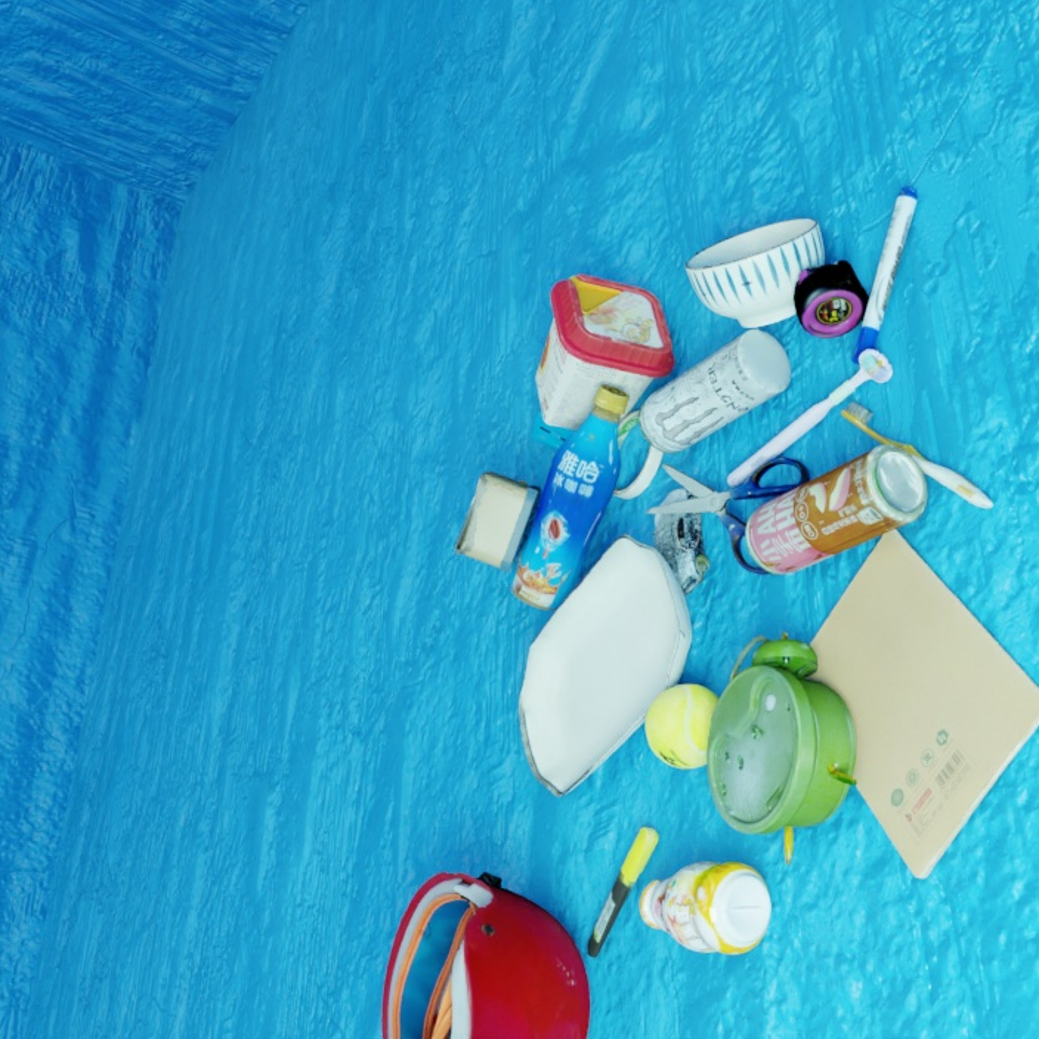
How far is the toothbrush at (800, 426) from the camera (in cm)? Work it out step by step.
Edges: (732, 487), (880, 351)
True span across the line of sight ≈ 16.2 cm
Span in pixels = √((880 - 732)² + (487 - 351)²) = 201 px
Focal length ≈ 1360 px
Depth = focal length · true span / span in pixels = 1360 · 16.2 / 201 = 109.6 cm
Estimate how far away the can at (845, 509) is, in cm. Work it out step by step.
Edges: (742, 556), (922, 468)
True span across the line of sight ≈ 14.6 cm
Span in pixels = √((922 - 742)² + (556 - 468)²) = 200 px
Depth = focal length · true span / span in pixels = 1360 · 14.6 / 200 = 99.3 cm
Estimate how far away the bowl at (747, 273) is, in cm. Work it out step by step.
Edges: (694, 292), (824, 248)
True span across the line of sight ≈ 11.5 cm
Span in pixels = √((824 - 694)² + (292 - 248)²) = 137 px
Depth = focal length · true span / span in pixels = 1360 · 11.5 / 137 = 114.2 cm
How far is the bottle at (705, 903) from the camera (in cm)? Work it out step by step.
Edges: (639, 908), (772, 908)
True span across the line of sight ≈ 9.6 cm
Span in pixels = 772 - 639 = 133 px
Depth = focal length · true span / span in pixels = 1360 · 9.6 / 133 = 98.2 cm
